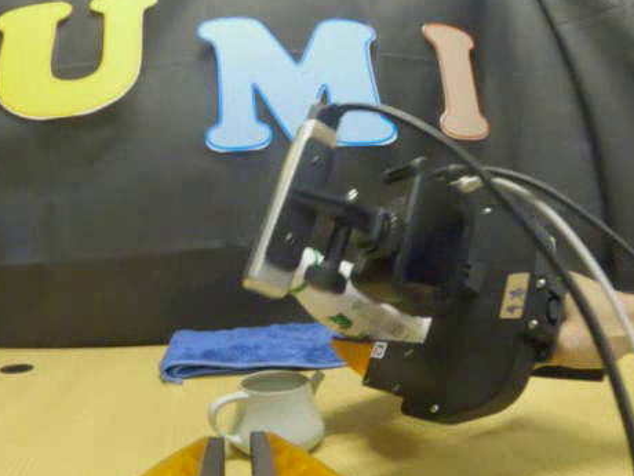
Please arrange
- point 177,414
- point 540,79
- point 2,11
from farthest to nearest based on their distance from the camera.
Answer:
point 540,79, point 2,11, point 177,414

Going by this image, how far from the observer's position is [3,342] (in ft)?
2.170

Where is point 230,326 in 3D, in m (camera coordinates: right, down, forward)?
(-0.150, 0.180, 0.761)

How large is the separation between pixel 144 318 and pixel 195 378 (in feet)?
0.788

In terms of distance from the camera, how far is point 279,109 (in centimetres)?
77.9

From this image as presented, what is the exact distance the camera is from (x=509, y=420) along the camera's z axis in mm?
359

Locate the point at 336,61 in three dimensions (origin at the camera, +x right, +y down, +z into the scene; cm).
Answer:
(5.4, -39.6, 81.6)

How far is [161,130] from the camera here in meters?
0.722

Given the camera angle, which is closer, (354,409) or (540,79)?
(354,409)

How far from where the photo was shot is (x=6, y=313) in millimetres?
655

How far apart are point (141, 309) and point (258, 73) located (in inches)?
21.32

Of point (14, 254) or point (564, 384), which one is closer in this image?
point (564, 384)

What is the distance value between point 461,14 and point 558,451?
1.058 meters

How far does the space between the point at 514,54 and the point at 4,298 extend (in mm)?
1287

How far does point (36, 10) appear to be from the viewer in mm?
651

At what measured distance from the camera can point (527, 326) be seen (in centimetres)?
20.3

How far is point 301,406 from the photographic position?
0.332 meters

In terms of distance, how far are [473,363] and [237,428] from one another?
20.9cm

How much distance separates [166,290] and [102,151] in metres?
0.304

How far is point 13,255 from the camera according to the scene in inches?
25.09

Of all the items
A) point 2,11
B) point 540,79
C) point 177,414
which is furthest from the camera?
point 540,79

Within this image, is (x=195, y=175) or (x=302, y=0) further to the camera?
(x=302, y=0)

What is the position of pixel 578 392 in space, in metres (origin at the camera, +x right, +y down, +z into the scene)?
(0.297, 0.183, 0.395)
